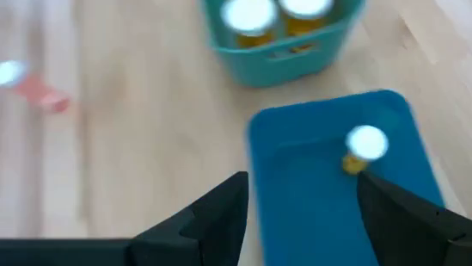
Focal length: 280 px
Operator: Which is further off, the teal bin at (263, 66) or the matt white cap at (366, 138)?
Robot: the teal bin
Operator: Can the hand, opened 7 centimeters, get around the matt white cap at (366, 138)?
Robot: yes
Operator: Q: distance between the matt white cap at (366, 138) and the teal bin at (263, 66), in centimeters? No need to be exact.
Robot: 11 centimeters
